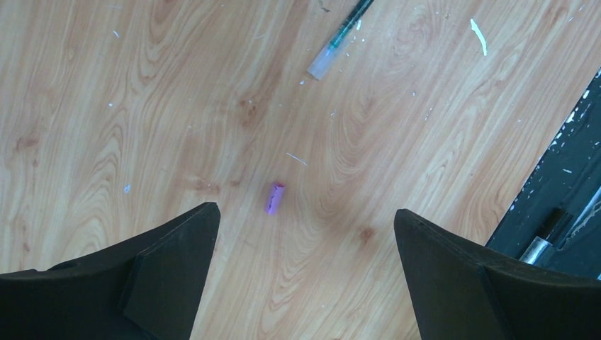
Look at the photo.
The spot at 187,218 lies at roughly 0.118 m from the camera.
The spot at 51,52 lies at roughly 0.280 m from the camera.
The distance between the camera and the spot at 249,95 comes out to 0.284 m.
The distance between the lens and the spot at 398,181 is 0.298 m.
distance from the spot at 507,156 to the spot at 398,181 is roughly 0.106 m
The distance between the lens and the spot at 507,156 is 0.290 m.
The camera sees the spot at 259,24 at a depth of 0.270 m.
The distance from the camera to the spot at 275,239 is 0.315 m.
